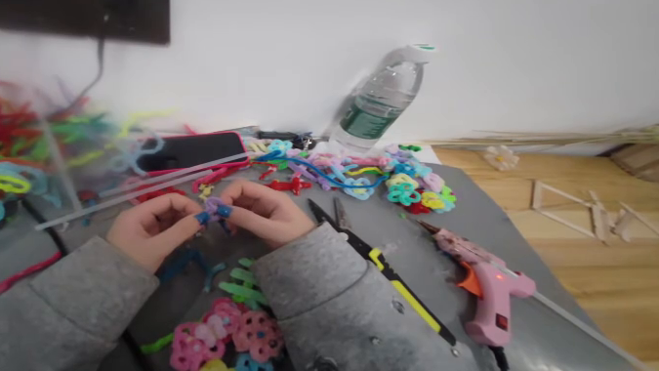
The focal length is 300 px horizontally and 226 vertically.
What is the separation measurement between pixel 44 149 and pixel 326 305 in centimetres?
33.6

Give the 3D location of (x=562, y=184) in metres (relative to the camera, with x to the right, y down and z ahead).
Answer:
(0.372, -0.015, 0.654)

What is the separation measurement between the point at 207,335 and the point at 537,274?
0.380 m

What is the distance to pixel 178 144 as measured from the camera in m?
0.522

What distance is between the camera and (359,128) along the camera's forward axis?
42.9cm

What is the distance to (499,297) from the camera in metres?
0.386

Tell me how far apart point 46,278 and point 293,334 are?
189 millimetres

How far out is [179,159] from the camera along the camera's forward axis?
537mm

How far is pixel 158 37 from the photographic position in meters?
0.248

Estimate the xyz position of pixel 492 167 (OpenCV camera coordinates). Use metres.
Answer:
(0.261, -0.049, 0.616)

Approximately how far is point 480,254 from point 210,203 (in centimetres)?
30.1

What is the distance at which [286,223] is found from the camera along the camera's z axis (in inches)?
10.75

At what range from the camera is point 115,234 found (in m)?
0.220

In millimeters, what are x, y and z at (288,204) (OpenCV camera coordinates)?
(-40, 23, 290)

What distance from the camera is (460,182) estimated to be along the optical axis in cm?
54.3

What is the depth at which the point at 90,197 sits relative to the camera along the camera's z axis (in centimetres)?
28.7

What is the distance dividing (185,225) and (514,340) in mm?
368

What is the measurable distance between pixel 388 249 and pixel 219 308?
0.203 metres
